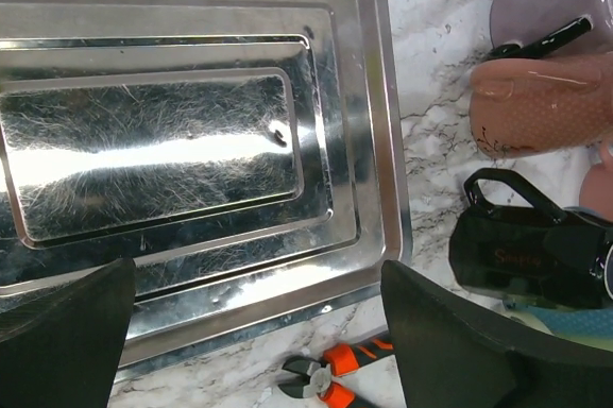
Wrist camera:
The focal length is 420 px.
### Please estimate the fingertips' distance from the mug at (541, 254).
Approximately 0.250 metres.

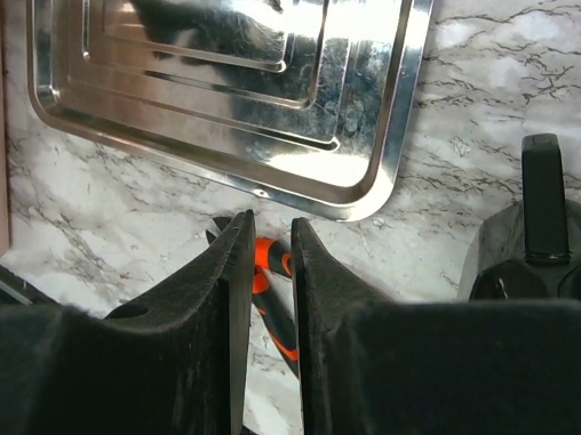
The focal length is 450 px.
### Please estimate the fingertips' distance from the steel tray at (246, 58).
Approximately 0.187 metres.

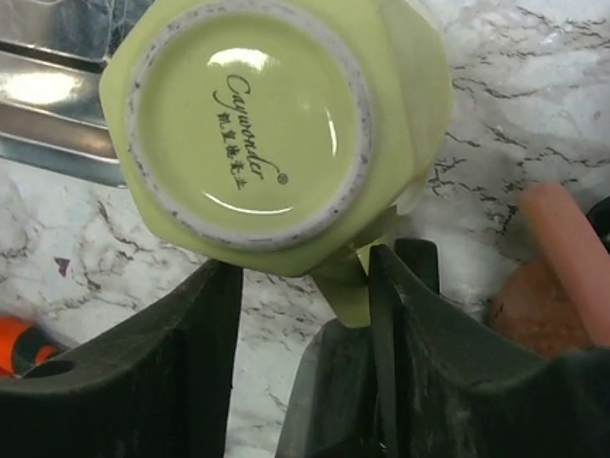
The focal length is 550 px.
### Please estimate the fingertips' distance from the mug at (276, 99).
Approximately 0.060 metres.

